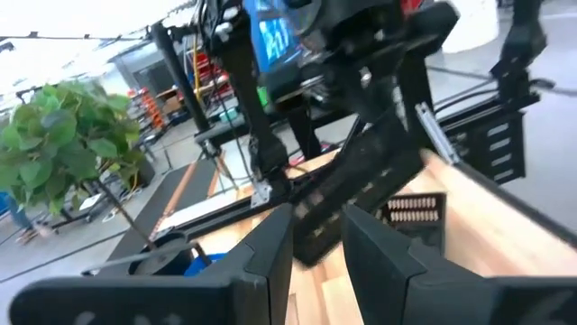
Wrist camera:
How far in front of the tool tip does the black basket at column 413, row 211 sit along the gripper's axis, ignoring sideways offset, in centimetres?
34.4cm
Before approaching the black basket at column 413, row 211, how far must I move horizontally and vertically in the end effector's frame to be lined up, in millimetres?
Right 197mm, down 188mm
